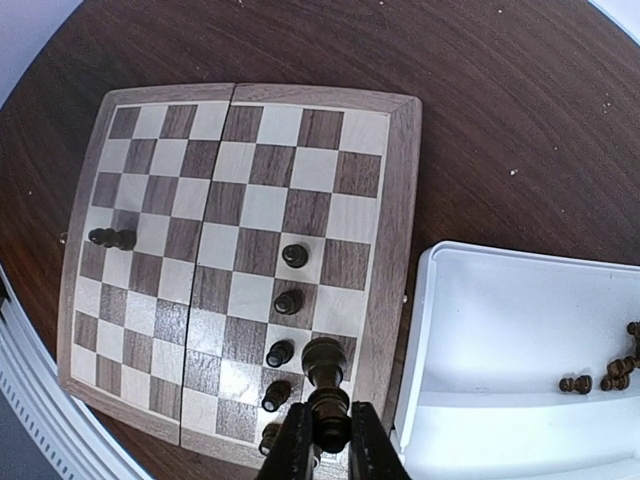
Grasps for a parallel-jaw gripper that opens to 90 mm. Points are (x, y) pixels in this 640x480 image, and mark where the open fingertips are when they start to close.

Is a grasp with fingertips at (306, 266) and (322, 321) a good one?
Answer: No

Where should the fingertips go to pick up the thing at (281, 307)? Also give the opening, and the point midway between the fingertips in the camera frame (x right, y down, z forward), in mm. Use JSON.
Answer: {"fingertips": [[279, 275], [298, 329]], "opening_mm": 36, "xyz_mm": [-25, 43, 214]}

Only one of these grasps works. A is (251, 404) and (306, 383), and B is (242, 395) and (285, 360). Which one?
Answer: A

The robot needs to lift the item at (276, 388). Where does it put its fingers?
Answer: [[275, 370], [278, 415]]

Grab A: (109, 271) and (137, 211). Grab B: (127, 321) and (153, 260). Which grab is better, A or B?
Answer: A

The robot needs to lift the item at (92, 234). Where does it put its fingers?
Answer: [[113, 277], [127, 203]]

